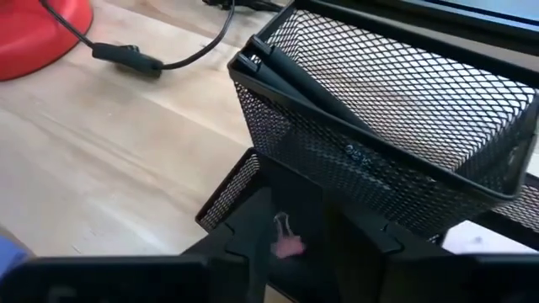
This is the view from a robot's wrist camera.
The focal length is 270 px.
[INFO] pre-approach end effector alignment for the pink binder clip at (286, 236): 0.4 cm to the left and 5.1 cm down
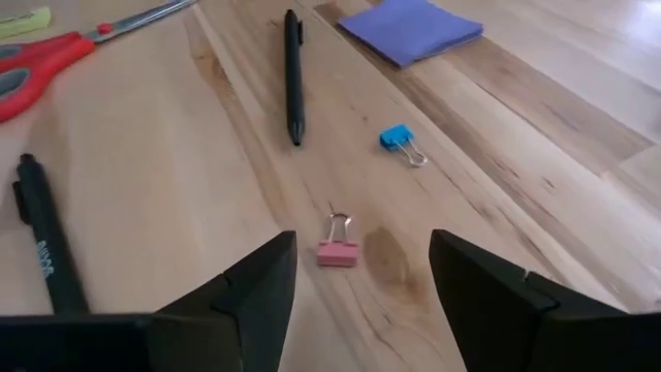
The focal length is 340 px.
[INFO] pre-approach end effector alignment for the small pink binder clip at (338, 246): 1.0 cm to the left and 1.3 cm down
